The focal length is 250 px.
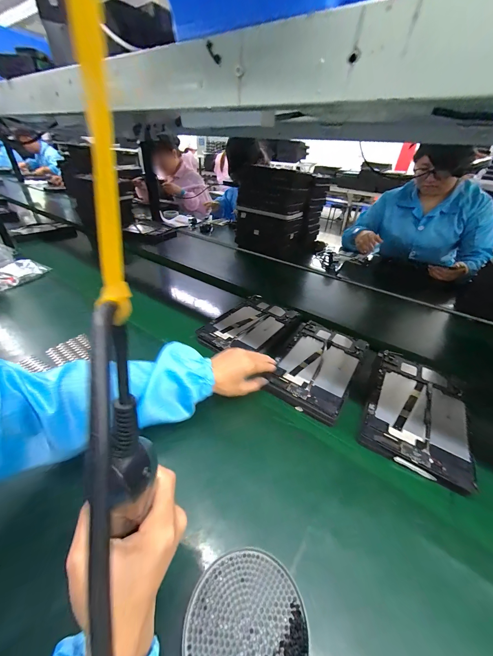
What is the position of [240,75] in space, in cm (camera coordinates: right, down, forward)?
(-0.5, -22.4, 21.6)

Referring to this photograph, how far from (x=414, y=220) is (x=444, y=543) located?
3.634ft

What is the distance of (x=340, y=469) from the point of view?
1.182ft

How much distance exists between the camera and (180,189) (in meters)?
1.638

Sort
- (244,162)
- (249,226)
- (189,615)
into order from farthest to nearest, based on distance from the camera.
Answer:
(244,162)
(249,226)
(189,615)

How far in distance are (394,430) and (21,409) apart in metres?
0.500

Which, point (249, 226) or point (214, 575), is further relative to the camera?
point (249, 226)

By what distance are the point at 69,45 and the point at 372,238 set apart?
3.062 feet

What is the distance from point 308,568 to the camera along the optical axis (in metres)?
0.277

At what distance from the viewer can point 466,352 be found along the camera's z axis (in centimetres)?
67.1

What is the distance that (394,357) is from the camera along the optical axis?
1.715ft

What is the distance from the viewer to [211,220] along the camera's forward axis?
1463mm

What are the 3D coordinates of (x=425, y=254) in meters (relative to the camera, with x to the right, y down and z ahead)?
(0.753, -0.309, 1.028)

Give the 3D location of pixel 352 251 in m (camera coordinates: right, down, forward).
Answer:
(0.462, -0.334, 1.073)

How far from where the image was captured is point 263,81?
0.211m

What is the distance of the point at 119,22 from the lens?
32.6cm

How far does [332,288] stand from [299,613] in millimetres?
836

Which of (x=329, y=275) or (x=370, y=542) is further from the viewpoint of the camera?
(x=329, y=275)

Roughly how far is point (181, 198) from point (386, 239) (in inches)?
49.85

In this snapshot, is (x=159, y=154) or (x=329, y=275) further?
(x=159, y=154)

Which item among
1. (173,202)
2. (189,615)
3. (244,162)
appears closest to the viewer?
(189,615)

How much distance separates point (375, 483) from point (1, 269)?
1.100m

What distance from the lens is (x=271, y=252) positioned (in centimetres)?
105.6
